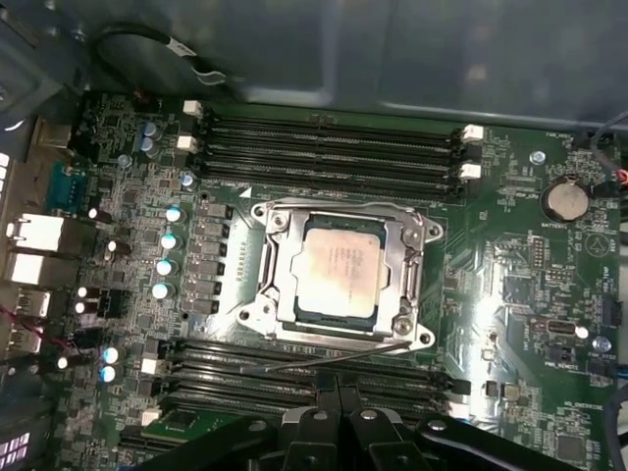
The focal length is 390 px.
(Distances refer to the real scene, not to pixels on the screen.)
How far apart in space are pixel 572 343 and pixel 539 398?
0.107 feet

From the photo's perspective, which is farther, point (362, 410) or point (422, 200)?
point (422, 200)

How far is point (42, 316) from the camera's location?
0.196 m

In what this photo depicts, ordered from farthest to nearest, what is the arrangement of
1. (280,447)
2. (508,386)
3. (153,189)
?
(153,189) > (508,386) > (280,447)

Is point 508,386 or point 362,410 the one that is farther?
point 508,386

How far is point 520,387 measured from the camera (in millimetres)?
192

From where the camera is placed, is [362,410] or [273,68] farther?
[273,68]

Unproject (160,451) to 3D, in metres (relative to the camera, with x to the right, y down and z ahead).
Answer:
(-0.074, 0.104, 0.190)

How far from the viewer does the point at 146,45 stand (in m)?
0.183

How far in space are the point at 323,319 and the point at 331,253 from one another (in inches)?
1.34

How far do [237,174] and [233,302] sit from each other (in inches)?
2.76

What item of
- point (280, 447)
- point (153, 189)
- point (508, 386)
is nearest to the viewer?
point (280, 447)

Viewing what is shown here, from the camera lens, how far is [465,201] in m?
0.208

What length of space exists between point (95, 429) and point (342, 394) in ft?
0.484

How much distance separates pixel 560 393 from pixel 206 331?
182mm

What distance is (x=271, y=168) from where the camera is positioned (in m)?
0.215

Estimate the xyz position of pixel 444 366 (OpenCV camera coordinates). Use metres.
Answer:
(0.068, 0.064, 0.197)

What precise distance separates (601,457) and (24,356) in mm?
292

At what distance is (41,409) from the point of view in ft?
0.651

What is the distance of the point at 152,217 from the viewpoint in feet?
0.709

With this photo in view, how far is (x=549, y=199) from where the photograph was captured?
0.656ft

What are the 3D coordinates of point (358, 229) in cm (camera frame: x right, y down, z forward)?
(2.5, -0.6, 20.5)

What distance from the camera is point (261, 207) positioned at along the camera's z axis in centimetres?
21.2
